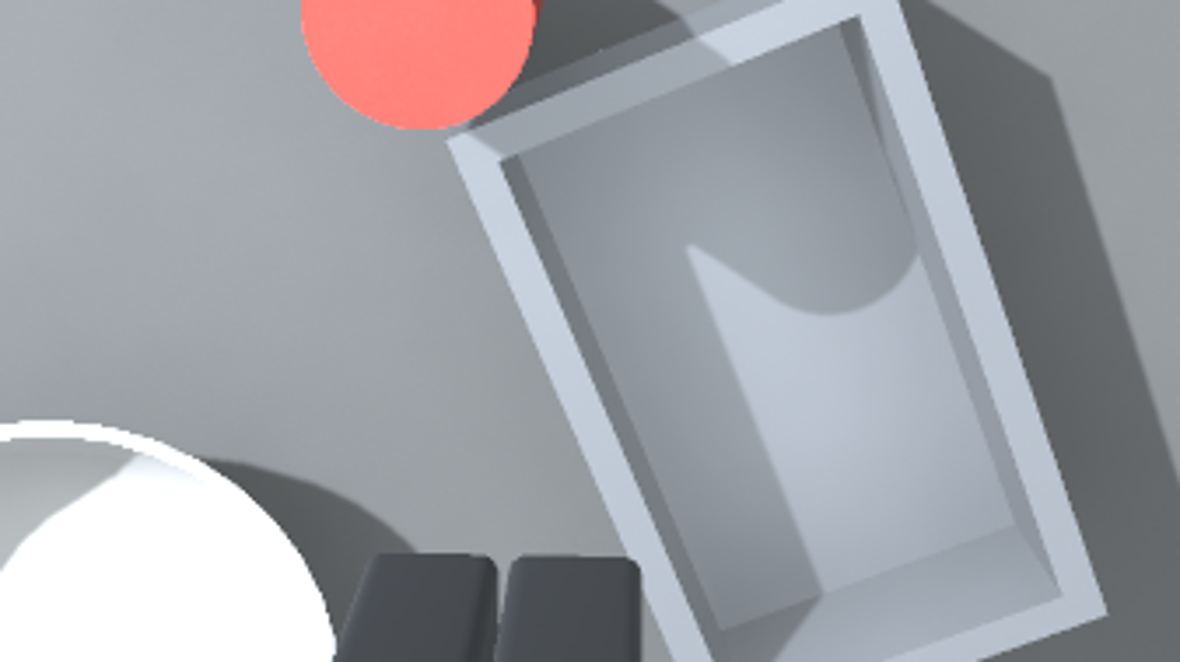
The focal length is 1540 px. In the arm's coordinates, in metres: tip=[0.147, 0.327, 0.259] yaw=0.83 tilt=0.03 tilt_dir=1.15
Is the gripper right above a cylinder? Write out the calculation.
Cylinder: pixel (425, 5)
Spot straight below the gripper: (552, 186)
Offset right in the picture: about -0.017 m
Offset up in the picture: about 0.043 m
Picture right, in the arm's axes = (cos(yaw), sin(yaw)) = (cos(0.83), sin(0.83)) = (0.675, 0.738)
Picture up, in the arm's axes = (-sin(yaw), cos(yaw)) = (-0.738, 0.675)
Move = offset right * picture right + offset up * picture up = -0.017 * (0.675, 0.738) + 0.043 * (-0.738, 0.675) = (-0.043, 0.016) m
Goal = tip + move = (0.147, 0.327) + (-0.043, 0.016) = (0.104, 0.343) m
Length of the move = sqrt((-0.043)^2 + 0.016^2) = 0.046 m
Lined up (within 0.02 m)? 0.046 >= 0.02, so no
